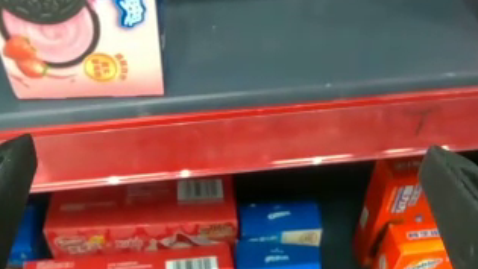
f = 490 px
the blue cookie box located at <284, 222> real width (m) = 0.052
